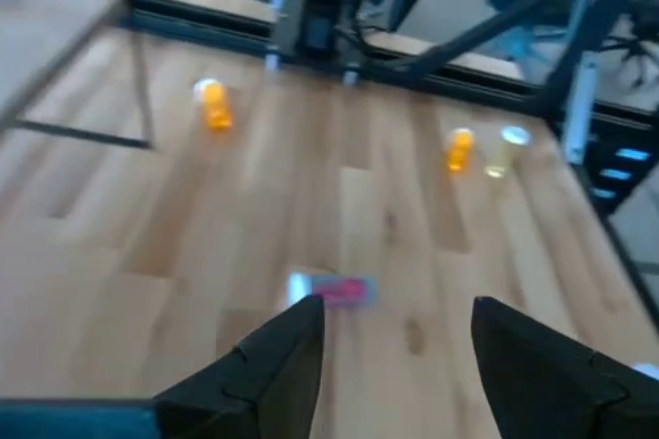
[request] Gripper yanks the white cap near x=516, y=134 sideways, camera view: which way does it go, left or right?
[reply] Left.
[request] Reading the camera's view from left to right, is the gripper reached after the yellow bottle near x=460, y=147?
[reply] No.
[request] Suppose I mirror this picture across its horizontal axis. Would the yellow bottle near x=460, y=147 then appear on the left or right?
[reply] Right.
